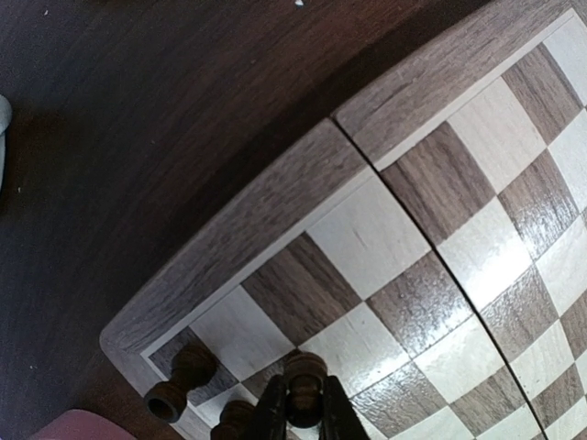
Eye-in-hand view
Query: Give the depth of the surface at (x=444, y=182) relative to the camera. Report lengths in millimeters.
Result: 92 mm
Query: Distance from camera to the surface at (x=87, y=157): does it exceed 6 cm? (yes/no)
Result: yes
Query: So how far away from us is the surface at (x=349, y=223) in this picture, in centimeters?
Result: 9.7 cm
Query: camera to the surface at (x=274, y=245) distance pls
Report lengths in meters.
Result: 0.101 m
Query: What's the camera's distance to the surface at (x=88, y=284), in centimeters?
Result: 14.3 cm
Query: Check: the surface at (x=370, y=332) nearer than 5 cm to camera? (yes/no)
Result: no
